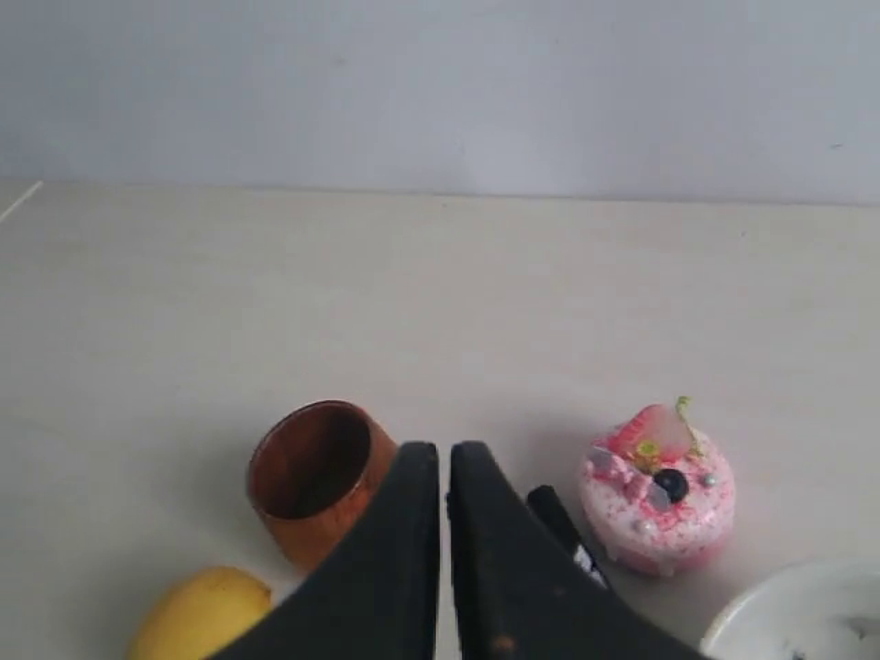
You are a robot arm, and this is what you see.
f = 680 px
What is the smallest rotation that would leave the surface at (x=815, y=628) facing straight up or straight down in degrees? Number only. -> 71
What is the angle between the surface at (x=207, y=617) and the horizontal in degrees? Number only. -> 19
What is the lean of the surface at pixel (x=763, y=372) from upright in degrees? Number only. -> 90
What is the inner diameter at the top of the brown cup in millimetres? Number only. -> 64
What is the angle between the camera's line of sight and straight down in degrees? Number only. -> 47
